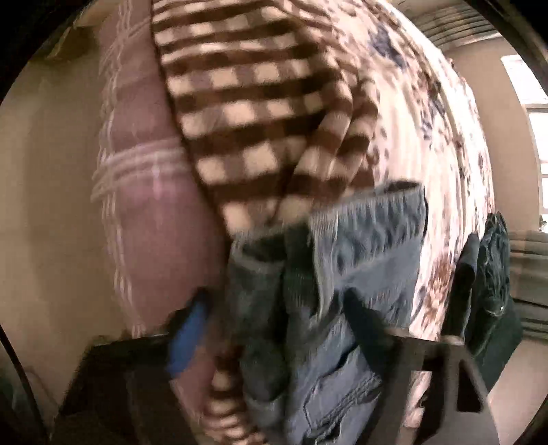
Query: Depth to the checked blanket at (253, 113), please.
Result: 10.6 centimetres
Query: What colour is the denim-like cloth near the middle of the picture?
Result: Greyish blue
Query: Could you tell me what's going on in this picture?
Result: A wrist or hand-held camera looks down past blurry dark gripper fingers at a bluish-grey piece of cloth lying on checked and patterned fabrics.
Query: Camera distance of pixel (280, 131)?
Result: 11.6 centimetres
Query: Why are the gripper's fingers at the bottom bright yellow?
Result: They aren't yellow; the blurry gripper fingers look dark, mostly black.
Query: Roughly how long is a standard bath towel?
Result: A standard bath towel is usually about 130 to 140 centimetres long.
